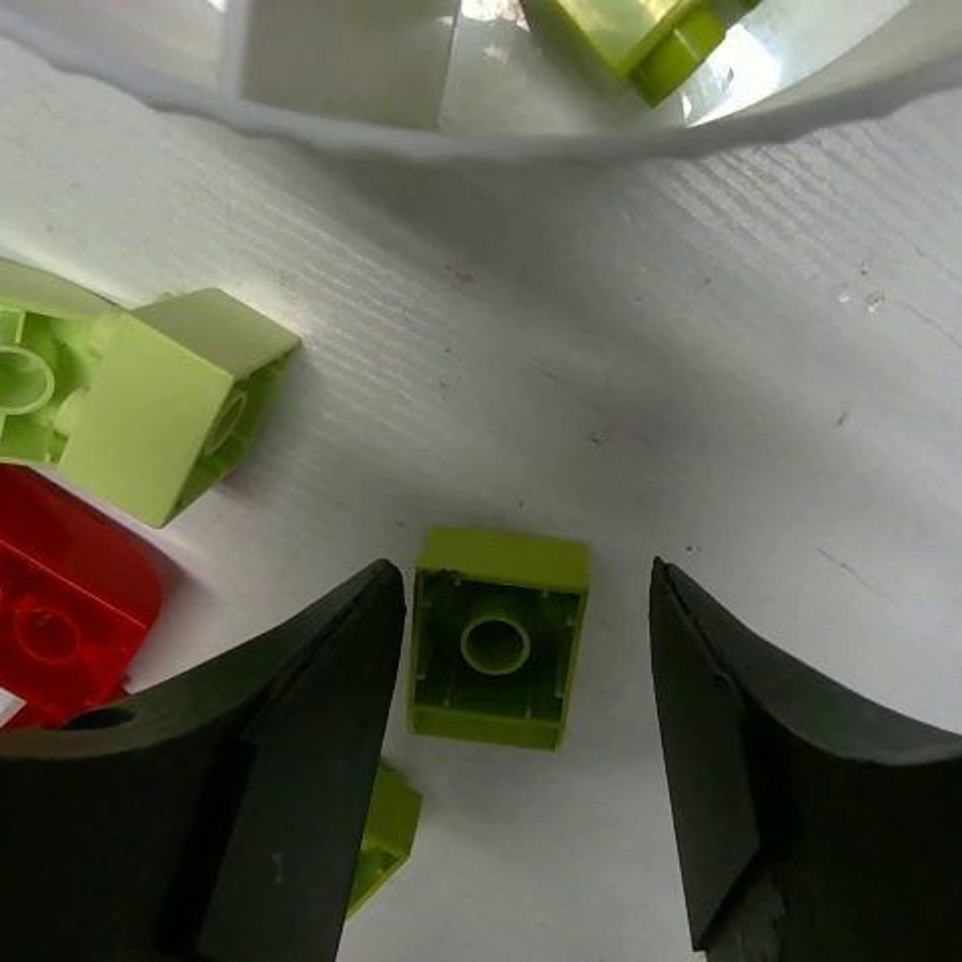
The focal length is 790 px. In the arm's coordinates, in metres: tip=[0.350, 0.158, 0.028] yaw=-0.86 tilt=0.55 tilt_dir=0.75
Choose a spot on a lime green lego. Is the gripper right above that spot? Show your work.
Lime green lego: at (500, 636)
Spot straight below the gripper: (524, 580)
Offset right in the image ~ -0.005 m
Offset up in the image ~ -0.012 m
Image right, in the arm's axes = (cos(yaw), sin(yaw)) = (cos(-0.86), sin(-0.86)) = (0.652, -0.758)
Image up, in the arm's axes = (-sin(yaw), cos(yaw)) = (0.758, 0.652)
Move = offset right * image right + offset up * image up = -0.005 * (0.652, -0.758) + (-0.012) * (0.758, 0.652) = (-0.012, -0.004) m
Goal = tip + move = (0.350, 0.158) + (-0.012, -0.004) = (0.338, 0.154) m
Distance to move = sqrt((-0.012)**2 + (-0.004)**2) = 0.013 m
Lined up (within 0.02 m)? 0.013 < 0.02, so yes
